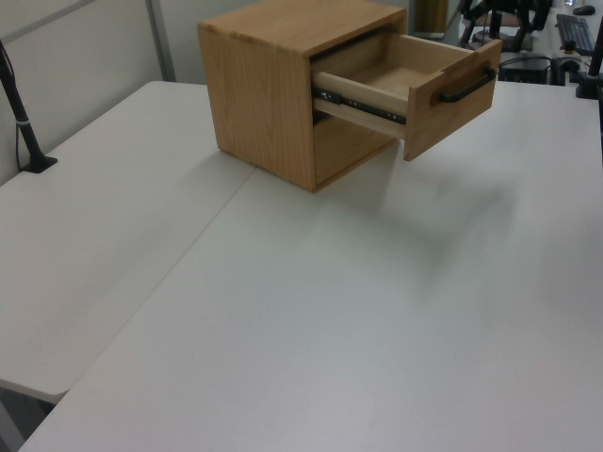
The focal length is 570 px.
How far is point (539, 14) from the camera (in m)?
0.977
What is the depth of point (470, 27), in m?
0.989
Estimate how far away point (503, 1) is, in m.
0.955
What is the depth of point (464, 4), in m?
0.969
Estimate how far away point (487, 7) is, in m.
0.963
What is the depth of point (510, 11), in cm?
97.3
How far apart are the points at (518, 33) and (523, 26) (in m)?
0.021
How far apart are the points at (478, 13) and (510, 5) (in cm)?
5.3
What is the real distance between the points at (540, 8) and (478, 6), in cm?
10.3
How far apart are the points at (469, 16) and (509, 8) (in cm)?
6.5
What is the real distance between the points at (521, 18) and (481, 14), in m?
0.067
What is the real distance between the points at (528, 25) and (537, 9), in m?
0.032
